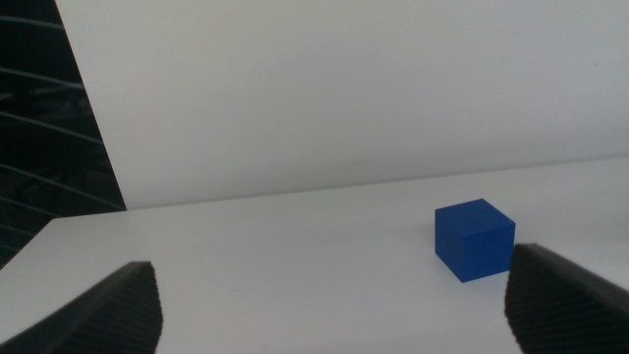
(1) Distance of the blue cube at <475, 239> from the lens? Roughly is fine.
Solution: 15 inches, roughly.
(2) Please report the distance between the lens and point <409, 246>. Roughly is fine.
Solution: Roughly 18 inches.
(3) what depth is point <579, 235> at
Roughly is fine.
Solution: Roughly 18 inches from the viewpoint.
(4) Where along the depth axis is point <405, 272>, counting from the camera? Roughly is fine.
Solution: Roughly 17 inches from the viewpoint.
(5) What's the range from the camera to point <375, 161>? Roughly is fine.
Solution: It's roughly 25 inches from the lens.
